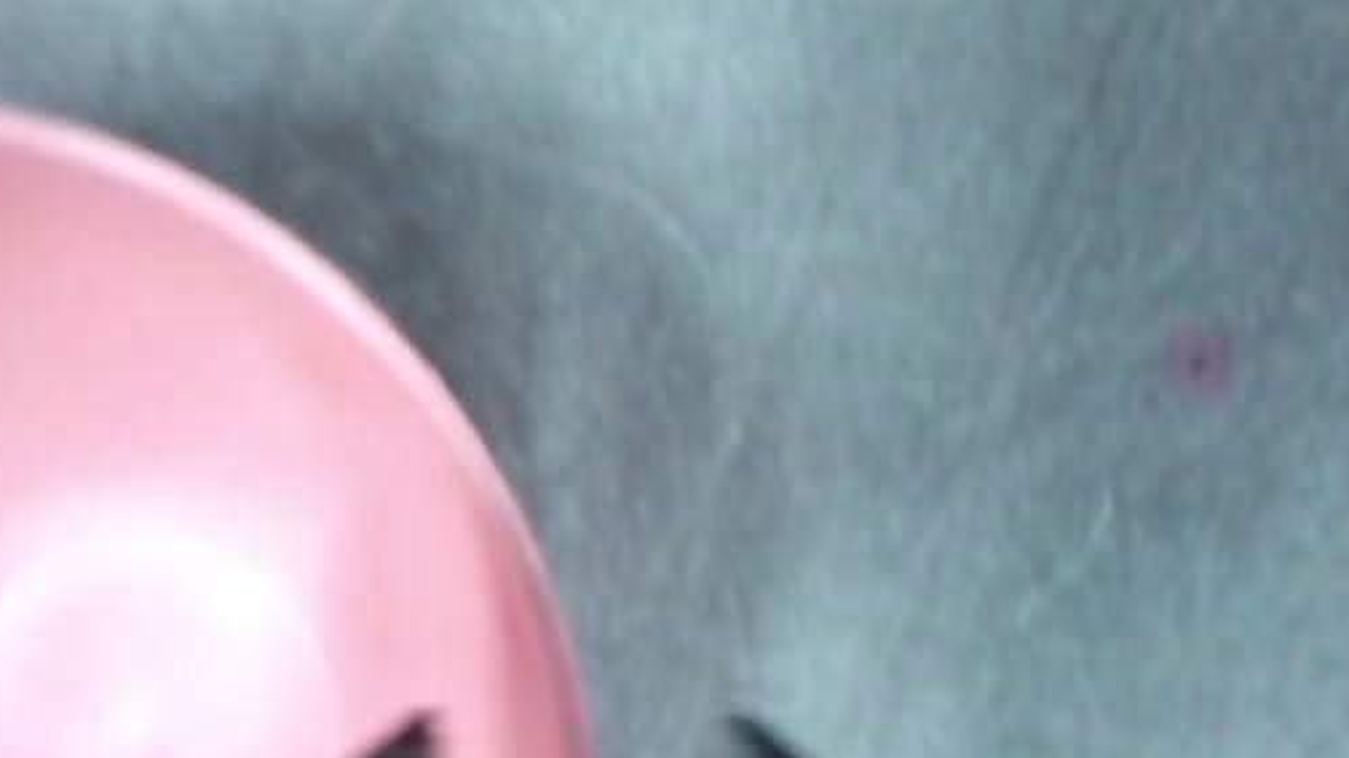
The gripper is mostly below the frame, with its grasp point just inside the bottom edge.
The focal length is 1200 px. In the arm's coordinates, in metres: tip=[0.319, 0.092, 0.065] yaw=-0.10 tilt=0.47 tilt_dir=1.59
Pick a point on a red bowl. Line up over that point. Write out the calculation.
Red bowl: pixel (105, 523)
Going straight down, the gripper lands at: (580, 738)
Gap right in the picture ≈ -0.076 m
Gap up in the picture ≈ 0.028 m
Picture right, in the arm's axes = (cos(yaw), sin(yaw)) = (cos(-0.10), sin(-0.10)) = (0.995, -0.100)
Picture up, in the arm's axes = (-sin(yaw), cos(yaw)) = (0.100, 0.995)
Move = gap right · picture right + gap up · picture up = -0.076 · (0.995, -0.100) + 0.028 · (0.100, 0.995) = (-0.073, 0.035) m
Goal = tip + move = (0.319, 0.092) + (-0.073, 0.035) = (0.246, 0.127) m
Distance to move = √((-0.073)² + 0.035²) = 0.081 m
Already lined up (within 0.02 m)? 0.081 ≥ 0.02, so no
